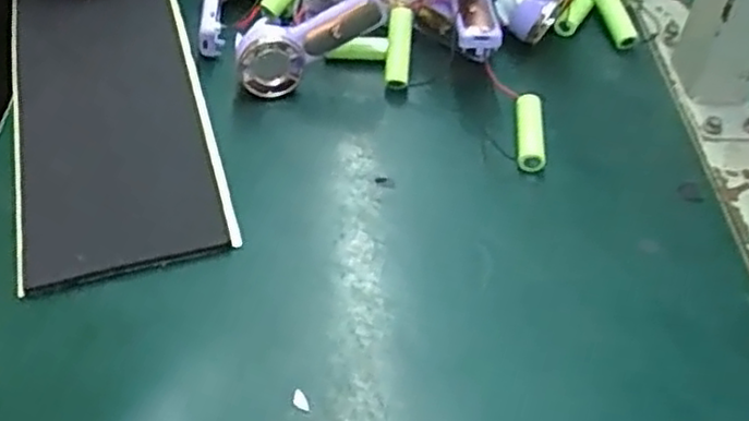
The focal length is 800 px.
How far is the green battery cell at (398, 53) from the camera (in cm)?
48.8
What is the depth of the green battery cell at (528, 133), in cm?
45.5
